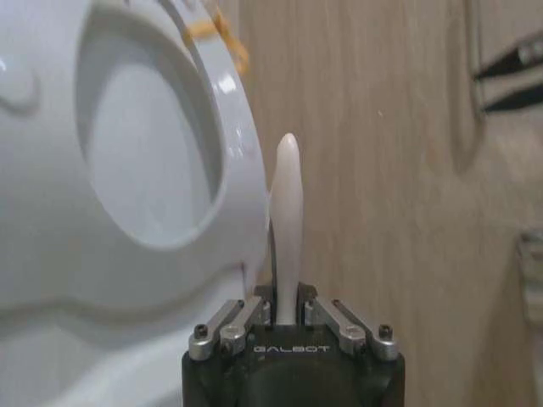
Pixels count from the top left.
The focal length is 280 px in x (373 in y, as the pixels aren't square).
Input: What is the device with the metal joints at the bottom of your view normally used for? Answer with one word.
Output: Grasping
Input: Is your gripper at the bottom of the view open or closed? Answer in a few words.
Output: It looks closed.
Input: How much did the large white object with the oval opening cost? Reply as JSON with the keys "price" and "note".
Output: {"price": null, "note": "The price can't be told from the photo."}
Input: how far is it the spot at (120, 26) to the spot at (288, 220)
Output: Around 412 mm, point to point.
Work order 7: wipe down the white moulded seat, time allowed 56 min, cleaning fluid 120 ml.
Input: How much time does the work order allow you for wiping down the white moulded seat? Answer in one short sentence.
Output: The work order allows 56 min.
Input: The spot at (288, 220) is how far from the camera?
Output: I'd say 177 mm.
